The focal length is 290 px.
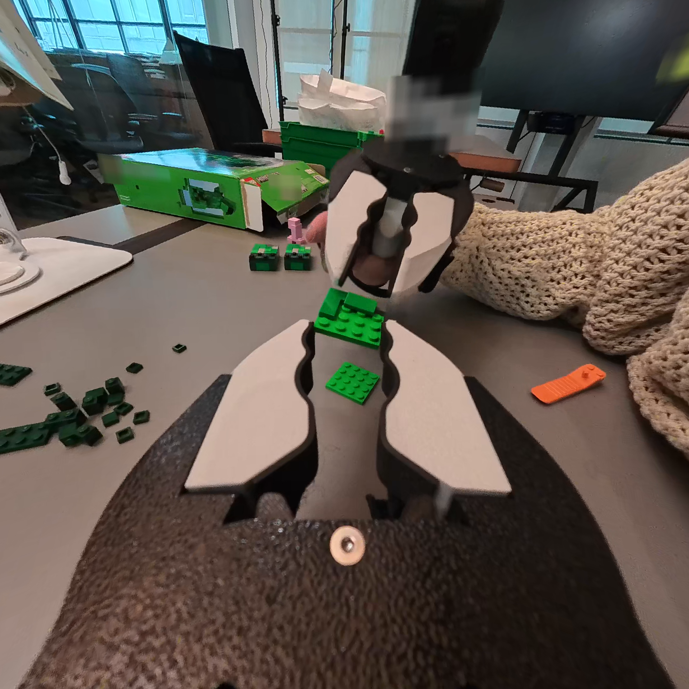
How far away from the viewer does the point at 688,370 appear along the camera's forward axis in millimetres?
168

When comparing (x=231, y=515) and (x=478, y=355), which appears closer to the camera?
(x=231, y=515)

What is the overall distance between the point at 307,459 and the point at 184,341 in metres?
0.226

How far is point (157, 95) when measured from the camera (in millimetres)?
3065

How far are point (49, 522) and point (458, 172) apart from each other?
12.25 inches

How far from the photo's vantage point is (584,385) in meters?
0.236

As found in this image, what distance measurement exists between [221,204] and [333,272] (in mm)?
402

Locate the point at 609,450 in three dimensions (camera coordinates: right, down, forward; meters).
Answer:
(0.181, 0.073, 0.198)

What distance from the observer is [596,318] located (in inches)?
10.57

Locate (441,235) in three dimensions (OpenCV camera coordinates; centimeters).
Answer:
(5.5, -6.2, 16.4)

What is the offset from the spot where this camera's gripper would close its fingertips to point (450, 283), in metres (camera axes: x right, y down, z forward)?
(0.118, -0.059, 0.179)

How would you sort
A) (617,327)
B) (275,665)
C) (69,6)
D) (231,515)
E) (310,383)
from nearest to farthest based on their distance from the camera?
(275,665), (231,515), (310,383), (617,327), (69,6)

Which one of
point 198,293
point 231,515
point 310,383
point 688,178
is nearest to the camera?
point 231,515

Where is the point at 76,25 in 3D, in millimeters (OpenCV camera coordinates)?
(-3418, -4069, 3689)

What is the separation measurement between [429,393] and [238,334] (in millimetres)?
218

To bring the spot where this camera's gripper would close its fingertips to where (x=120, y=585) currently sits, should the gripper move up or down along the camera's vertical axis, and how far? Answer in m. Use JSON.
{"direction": "down", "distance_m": 0.049}

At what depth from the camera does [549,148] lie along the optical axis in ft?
9.640

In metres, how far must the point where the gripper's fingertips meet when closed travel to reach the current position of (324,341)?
0.126

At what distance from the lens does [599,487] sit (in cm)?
17.7

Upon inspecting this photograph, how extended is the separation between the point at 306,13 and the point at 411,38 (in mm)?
4681

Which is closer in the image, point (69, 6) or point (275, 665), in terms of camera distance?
point (275, 665)

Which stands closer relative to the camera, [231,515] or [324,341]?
[231,515]

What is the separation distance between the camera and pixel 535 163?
3.079 meters

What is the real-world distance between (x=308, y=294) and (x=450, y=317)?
0.161 m

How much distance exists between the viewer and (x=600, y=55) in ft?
6.294

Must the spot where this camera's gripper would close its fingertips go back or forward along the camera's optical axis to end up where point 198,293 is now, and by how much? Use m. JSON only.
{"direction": "forward", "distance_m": 0.172}

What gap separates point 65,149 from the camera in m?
2.497
